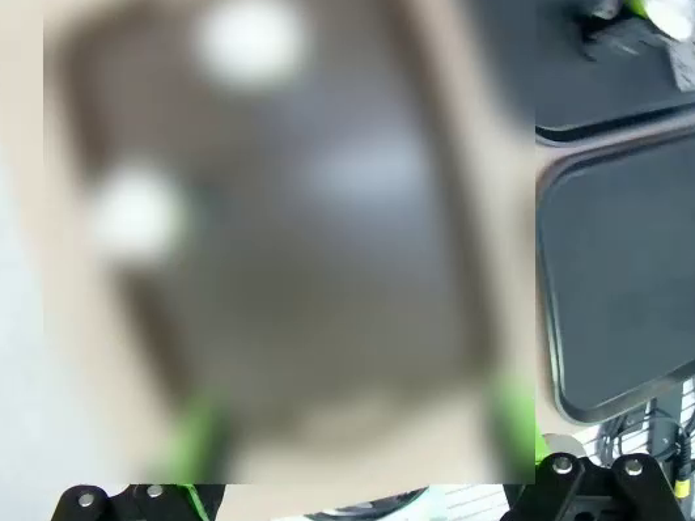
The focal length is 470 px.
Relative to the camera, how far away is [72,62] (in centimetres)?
32.5

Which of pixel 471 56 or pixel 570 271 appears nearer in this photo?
pixel 471 56

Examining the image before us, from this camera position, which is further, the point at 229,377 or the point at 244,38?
the point at 229,377

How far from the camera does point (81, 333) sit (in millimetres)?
379

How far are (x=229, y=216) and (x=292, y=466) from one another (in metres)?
0.241

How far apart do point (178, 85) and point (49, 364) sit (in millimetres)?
286

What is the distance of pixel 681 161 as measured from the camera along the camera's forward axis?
376mm

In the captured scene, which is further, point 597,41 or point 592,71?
point 592,71

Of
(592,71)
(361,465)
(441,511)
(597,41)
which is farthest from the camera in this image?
(441,511)

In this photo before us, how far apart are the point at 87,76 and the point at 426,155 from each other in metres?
0.285

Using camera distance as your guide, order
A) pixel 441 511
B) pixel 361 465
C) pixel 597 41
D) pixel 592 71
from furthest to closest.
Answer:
1. pixel 441 511
2. pixel 361 465
3. pixel 592 71
4. pixel 597 41

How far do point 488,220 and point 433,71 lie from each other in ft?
0.421

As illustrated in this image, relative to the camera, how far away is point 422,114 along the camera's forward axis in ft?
1.163

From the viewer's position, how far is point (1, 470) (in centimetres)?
41.8

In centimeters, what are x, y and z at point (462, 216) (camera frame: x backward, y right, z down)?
(-37.5, 9.3, -3.5)

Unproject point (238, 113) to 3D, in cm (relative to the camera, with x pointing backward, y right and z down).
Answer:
(-34.5, -8.3, -11.3)

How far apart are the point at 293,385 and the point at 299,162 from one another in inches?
7.35

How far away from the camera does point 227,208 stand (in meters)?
0.360

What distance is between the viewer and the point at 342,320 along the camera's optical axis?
386 millimetres

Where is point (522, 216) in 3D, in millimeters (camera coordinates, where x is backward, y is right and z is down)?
(-379, 147, -36)

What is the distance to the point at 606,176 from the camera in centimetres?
37.5

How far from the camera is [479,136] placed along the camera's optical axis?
1.191 feet

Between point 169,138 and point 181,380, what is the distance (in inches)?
8.14
